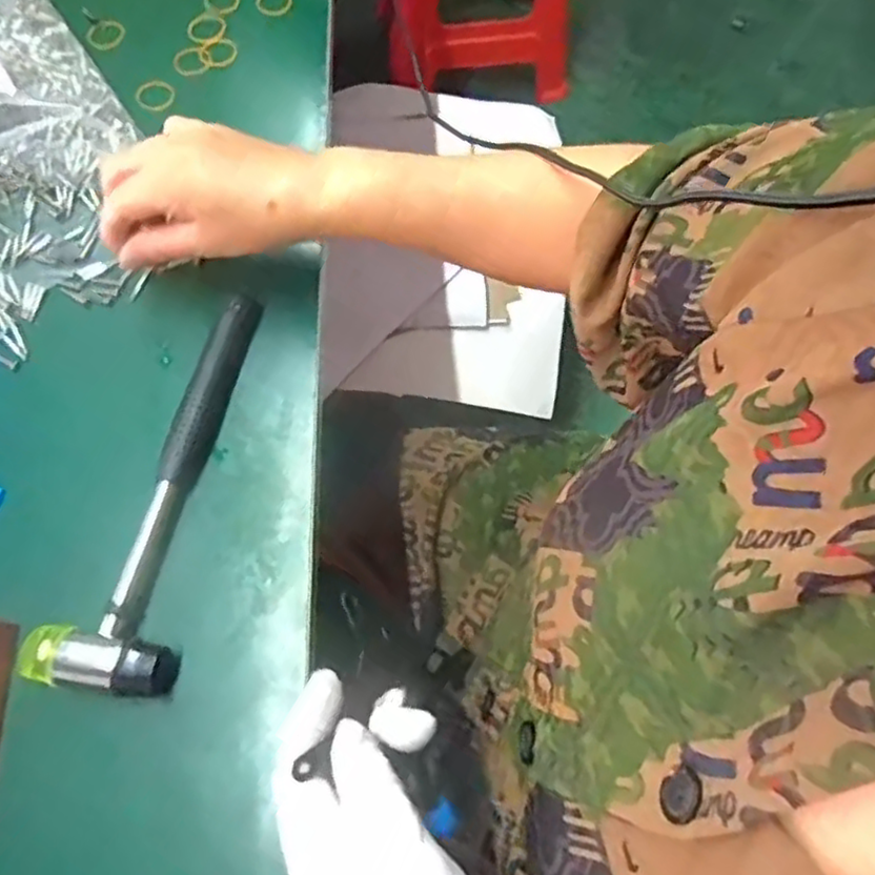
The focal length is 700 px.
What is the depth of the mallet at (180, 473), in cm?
42.1
